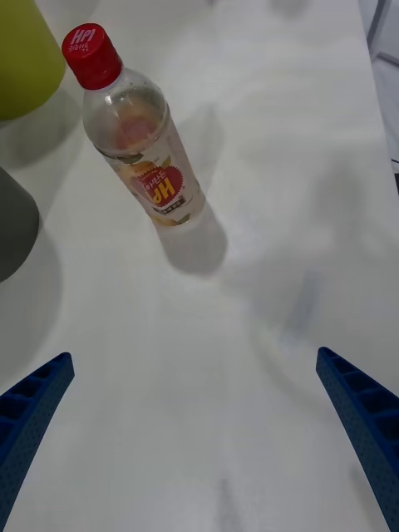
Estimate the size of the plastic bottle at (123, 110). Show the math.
True size ≈ 19.7 cm
Opposite edges: (89, 23), (169, 226)
Size in the image = √((169 − 89)² + (226 − 23)²) = 218 px
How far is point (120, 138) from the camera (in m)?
0.24
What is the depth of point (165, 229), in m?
0.38
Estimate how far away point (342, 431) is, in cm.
28.5
